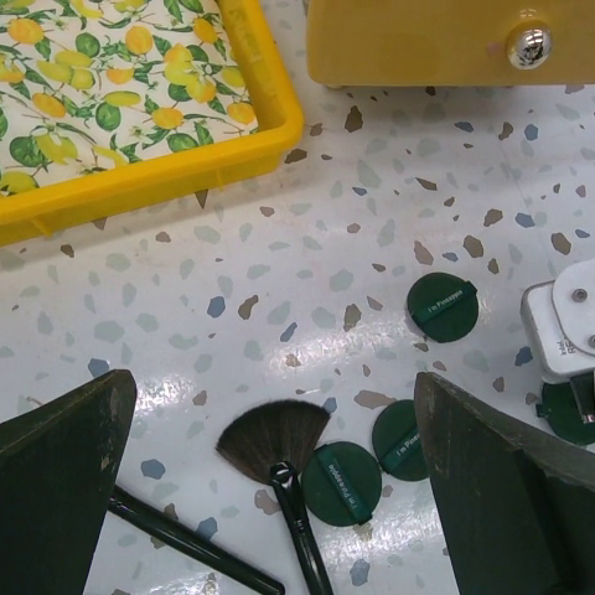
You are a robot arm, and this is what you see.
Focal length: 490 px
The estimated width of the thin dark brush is 5.3 centimetres.
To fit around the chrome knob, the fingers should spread 2.1 centimetres.
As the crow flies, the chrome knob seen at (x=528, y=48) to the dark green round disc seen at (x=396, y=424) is 23.2 centimetres.
